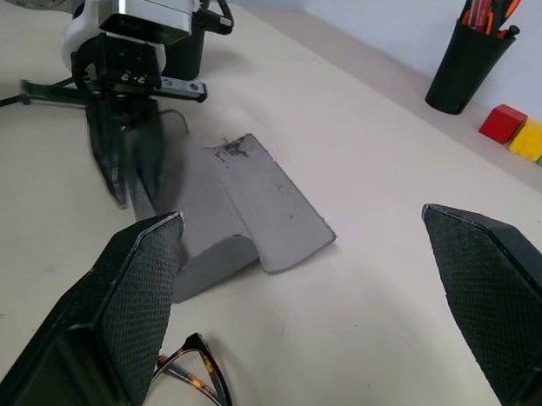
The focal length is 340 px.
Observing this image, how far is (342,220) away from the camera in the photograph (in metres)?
0.28

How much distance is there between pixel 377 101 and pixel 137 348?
509 mm

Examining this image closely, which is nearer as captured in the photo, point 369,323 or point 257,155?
point 369,323

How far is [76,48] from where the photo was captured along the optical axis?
22.6 cm

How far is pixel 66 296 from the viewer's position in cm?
6.1

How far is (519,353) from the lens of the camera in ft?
0.21

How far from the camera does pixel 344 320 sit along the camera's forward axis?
211 mm

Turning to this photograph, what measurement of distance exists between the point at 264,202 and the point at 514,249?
214mm

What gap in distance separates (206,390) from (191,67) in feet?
1.15

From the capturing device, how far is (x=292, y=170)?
0.32m

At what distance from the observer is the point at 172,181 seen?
0.23 metres

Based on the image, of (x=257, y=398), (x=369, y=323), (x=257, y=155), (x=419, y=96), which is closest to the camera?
(x=257, y=398)

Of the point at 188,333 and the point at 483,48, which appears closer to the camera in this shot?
the point at 188,333

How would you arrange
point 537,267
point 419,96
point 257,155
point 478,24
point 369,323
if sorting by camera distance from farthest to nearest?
point 419,96, point 478,24, point 257,155, point 369,323, point 537,267

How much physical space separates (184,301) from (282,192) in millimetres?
128

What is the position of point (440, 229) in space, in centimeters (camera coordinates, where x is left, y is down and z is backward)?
(-4.6, 0.7, -9.3)

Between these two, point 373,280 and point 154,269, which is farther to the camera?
point 373,280

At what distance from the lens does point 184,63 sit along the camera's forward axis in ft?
1.28

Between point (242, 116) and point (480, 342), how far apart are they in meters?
0.33

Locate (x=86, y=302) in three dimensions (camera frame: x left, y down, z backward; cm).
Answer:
(3.2, 1.8, -5.9)

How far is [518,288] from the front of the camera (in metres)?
0.06

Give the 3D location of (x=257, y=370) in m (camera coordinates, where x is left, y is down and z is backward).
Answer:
(0.007, 0.088, -0.178)

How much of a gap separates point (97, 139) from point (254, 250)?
124mm
